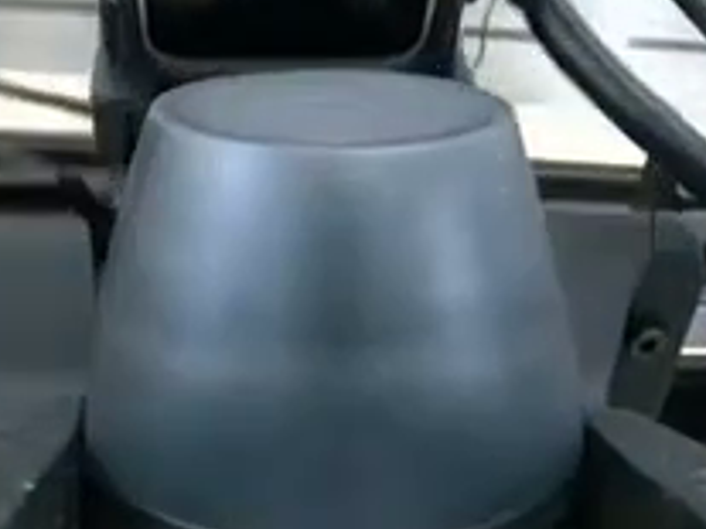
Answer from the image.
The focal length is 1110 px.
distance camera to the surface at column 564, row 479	10.0 cm
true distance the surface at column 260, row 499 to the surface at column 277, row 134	2.9 cm
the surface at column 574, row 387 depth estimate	10.3 cm
